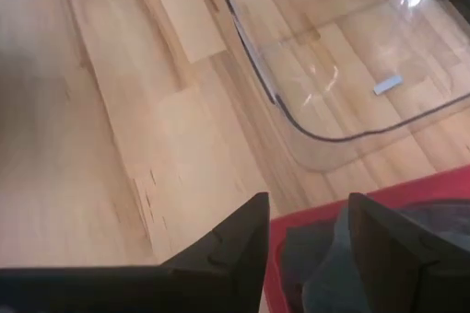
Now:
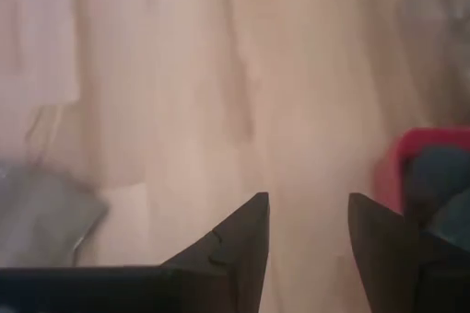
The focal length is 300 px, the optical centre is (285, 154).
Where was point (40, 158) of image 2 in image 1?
out of view
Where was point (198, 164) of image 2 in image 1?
hidden
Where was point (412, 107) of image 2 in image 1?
[296, 180]
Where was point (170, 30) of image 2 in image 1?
[57, 169]
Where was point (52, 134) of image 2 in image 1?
out of view
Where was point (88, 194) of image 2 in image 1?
out of view
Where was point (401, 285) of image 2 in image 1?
on the gripper
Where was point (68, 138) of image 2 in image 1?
out of view
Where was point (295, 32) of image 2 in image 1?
[175, 139]
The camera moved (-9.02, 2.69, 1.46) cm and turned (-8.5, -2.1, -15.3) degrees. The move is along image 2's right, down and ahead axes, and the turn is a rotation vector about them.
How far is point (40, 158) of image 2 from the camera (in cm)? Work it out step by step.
Match in image 1: out of view, so can't triangulate
Depth by eye ≈ 23.9 cm
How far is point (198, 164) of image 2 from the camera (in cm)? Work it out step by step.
Match in image 1: hidden, so can't triangulate
Depth by eye ≈ 24.2 cm
